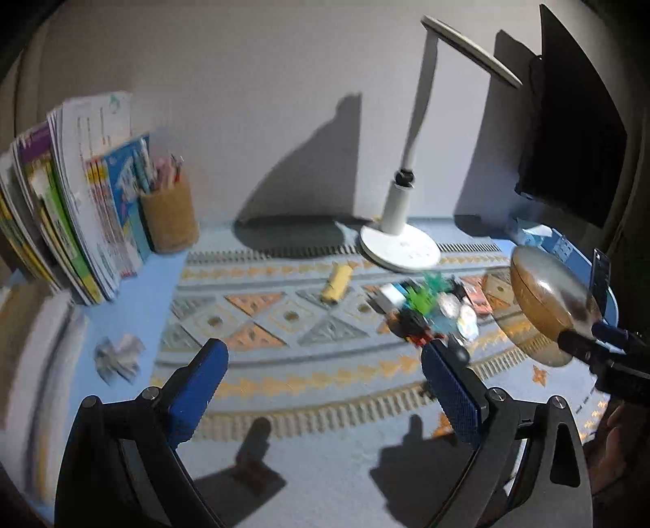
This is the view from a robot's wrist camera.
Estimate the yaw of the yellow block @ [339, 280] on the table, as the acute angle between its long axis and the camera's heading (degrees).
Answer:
13 deg
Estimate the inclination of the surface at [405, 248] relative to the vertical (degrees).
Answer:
88 deg
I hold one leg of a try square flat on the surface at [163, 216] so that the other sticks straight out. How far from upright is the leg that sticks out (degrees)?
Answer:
87 deg
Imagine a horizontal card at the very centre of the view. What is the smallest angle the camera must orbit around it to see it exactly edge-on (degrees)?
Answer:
38 deg
